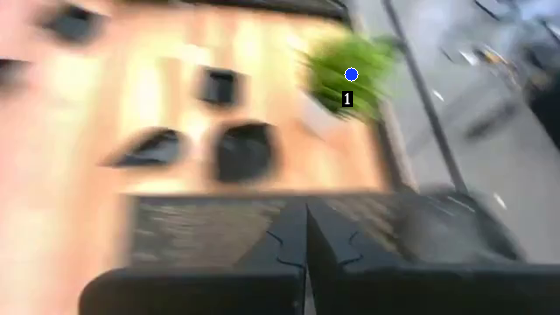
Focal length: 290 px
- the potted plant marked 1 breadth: 0.09m.
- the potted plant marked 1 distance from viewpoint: 0.32m.
